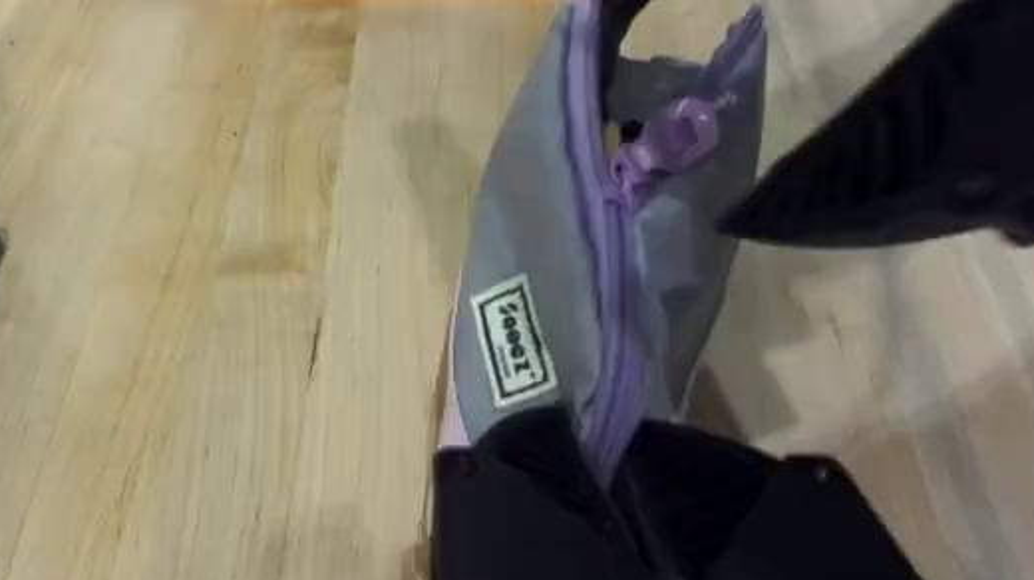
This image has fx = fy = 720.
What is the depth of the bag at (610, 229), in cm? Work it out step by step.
Physical size ≈ 7.9 cm
Edge pixels: (478, 197), (733, 259)
Size in the image = sqrt((733 - 478)^2 + (259 - 197)^2) = 262 px
Distance from the camera = focal length * physical size / size in the image = 720 * 7.9 / 262 = 21.7 cm
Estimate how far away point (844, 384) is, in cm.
28.3
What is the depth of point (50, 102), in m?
0.35
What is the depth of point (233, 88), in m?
0.36
